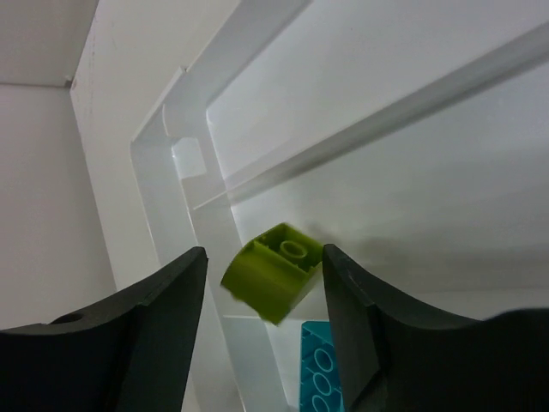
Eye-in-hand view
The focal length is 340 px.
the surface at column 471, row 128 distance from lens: 12.7 cm
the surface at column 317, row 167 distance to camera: 18.9 cm
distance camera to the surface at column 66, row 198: 68.1 cm
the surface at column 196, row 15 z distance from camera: 26.1 cm
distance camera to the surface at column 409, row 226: 15.4 cm
